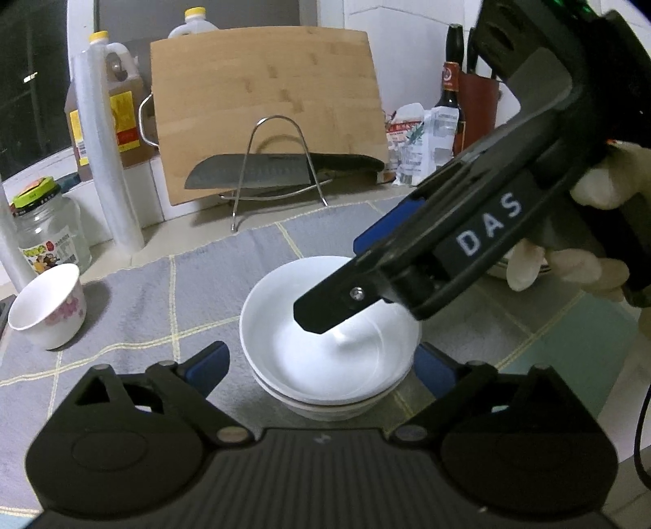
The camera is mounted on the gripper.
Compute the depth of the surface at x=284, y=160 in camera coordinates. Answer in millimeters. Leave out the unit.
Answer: 402
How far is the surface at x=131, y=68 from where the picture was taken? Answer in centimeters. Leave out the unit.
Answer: 32.7
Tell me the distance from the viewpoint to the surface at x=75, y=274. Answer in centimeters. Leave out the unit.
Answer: 24.8
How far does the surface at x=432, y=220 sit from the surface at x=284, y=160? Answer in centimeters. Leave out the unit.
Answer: 36.9
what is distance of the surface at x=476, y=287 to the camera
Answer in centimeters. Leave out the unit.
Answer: 29.9
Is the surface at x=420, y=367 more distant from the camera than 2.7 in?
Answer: yep
